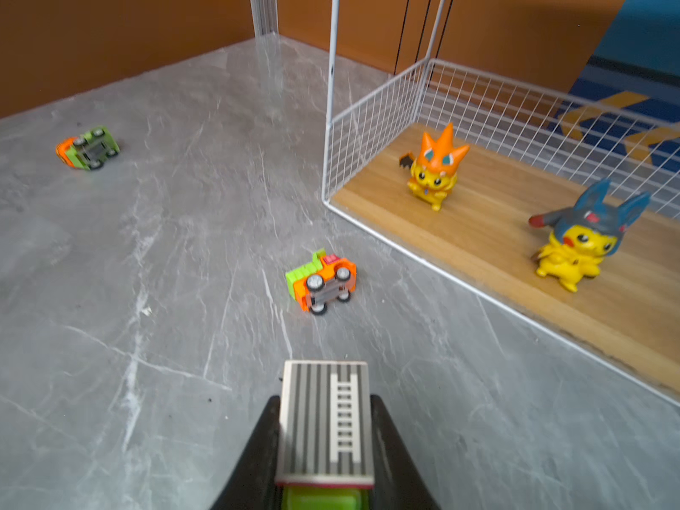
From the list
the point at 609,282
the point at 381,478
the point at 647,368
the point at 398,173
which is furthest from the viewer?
the point at 398,173

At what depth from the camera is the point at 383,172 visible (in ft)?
1.024

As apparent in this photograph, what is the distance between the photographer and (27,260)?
0.231m

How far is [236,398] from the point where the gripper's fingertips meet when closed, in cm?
11.3

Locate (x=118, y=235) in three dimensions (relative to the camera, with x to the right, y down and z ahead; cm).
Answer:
(-20.4, -1.7, 25.3)

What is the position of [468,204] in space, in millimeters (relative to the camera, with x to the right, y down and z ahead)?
(126, -47, 290)

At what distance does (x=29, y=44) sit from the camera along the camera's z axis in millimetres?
365

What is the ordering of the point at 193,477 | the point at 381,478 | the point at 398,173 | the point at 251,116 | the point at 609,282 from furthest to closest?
the point at 251,116 > the point at 398,173 > the point at 609,282 > the point at 193,477 > the point at 381,478

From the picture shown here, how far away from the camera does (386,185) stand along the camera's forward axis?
0.300m

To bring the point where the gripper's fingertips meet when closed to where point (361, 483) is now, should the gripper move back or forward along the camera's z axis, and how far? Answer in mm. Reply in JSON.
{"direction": "back", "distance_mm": 29}

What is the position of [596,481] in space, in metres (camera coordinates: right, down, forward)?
(0.145, 0.120, 0.174)

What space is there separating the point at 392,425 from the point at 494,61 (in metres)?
0.542

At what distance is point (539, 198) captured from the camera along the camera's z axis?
302mm

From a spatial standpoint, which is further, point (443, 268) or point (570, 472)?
point (443, 268)

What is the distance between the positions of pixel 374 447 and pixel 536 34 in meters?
0.538

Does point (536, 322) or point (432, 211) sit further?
point (432, 211)

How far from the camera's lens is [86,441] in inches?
6.41

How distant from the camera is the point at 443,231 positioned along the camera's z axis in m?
0.265

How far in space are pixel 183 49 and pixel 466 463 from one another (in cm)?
69.9

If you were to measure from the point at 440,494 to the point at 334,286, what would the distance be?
0.127 metres

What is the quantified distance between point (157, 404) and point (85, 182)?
9.96 inches

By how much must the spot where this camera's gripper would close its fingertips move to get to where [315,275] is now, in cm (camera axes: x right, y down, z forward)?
(-1.2, -3.4, 11.1)

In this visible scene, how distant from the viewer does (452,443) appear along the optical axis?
7.04 inches

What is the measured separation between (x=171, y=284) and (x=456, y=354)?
0.226 meters

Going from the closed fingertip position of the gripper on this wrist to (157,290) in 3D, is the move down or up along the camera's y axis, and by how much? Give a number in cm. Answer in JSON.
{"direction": "up", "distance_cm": 2.1}

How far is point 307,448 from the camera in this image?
0.076 m

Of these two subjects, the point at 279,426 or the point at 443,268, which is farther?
the point at 443,268
